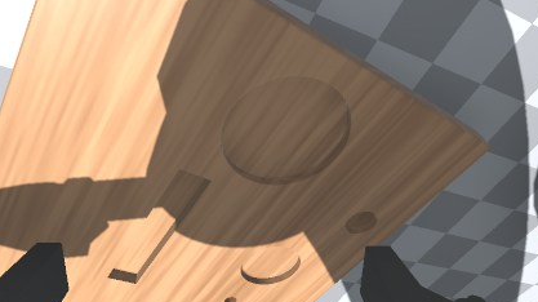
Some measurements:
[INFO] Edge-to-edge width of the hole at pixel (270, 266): 2.7 centimetres
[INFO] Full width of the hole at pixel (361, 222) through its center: 1.4 centimetres
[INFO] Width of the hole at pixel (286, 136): 4.4 centimetres
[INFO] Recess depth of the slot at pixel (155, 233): 0.5 centimetres
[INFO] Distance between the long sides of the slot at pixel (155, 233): 1.2 centimetres
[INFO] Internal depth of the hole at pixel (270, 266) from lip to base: 0.3 centimetres
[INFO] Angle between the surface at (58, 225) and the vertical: 90°
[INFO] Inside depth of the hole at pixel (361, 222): 0.7 centimetres
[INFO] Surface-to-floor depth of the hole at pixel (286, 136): 0.4 centimetres
